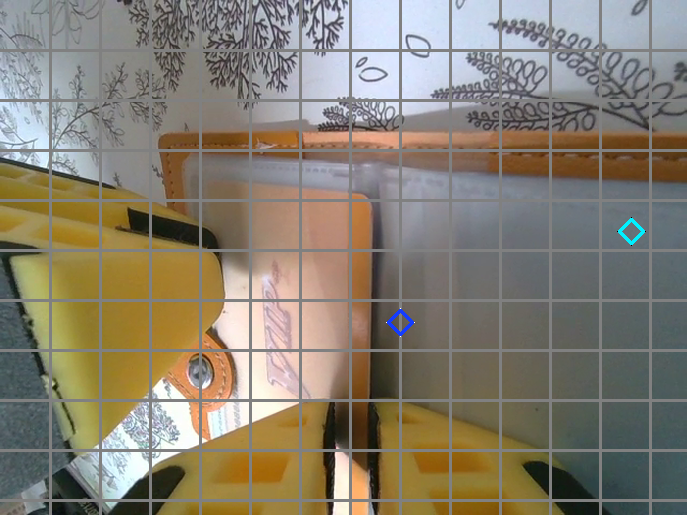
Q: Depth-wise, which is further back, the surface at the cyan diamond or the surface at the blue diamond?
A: the surface at the blue diamond
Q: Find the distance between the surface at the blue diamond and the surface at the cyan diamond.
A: 4.0cm
